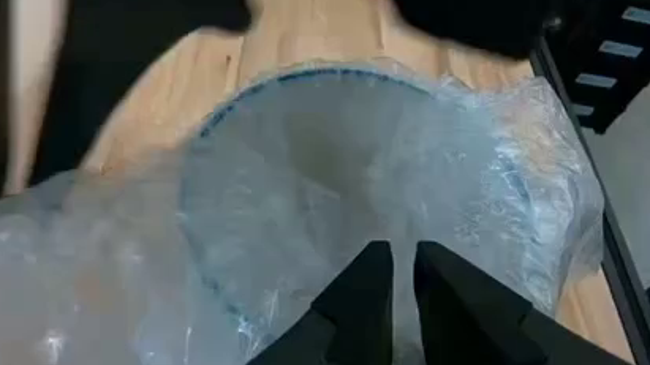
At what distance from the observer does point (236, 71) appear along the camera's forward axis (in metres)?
0.30

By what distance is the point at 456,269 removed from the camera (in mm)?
88

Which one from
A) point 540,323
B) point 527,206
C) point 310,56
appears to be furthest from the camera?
point 310,56

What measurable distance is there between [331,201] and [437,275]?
5.8 cm

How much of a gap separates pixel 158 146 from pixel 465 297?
21.5cm

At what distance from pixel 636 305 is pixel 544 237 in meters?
0.15

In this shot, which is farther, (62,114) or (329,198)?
(329,198)

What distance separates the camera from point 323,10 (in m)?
0.36

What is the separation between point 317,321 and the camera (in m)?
0.07

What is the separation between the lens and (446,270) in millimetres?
88

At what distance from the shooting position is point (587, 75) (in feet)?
1.86

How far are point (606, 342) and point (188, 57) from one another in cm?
26.9

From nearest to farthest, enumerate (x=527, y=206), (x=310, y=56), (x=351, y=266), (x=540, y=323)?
(x=540, y=323), (x=351, y=266), (x=527, y=206), (x=310, y=56)

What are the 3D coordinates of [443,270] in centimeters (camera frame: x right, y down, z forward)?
(2.1, 1.5, 8.7)

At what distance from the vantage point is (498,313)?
7.1cm

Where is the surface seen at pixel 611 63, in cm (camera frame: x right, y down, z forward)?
(32.2, -13.3, 55.2)

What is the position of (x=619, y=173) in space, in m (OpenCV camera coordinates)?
(0.832, -0.026, 1.390)

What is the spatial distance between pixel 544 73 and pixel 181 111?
0.824 feet

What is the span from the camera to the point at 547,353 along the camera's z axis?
0.196ft

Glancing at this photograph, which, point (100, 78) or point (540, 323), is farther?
point (100, 78)

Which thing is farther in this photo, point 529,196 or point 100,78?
point 529,196

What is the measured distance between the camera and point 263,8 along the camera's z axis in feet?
1.13

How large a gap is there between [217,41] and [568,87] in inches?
17.44
